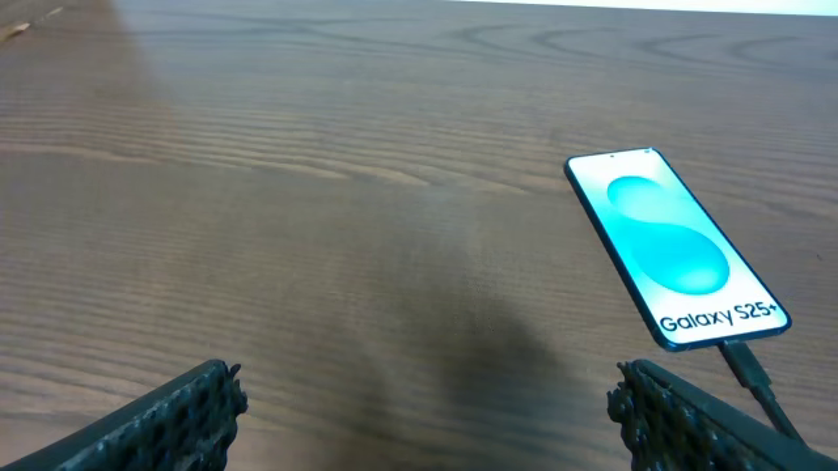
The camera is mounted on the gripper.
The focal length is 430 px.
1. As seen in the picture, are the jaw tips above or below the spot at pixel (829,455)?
Above.
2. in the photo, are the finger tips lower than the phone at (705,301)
Yes.
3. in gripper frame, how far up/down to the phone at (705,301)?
Down by 6.6 centimeters.
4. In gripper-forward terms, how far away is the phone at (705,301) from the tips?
Around 12.8 centimeters.
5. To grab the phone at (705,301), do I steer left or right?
Right.
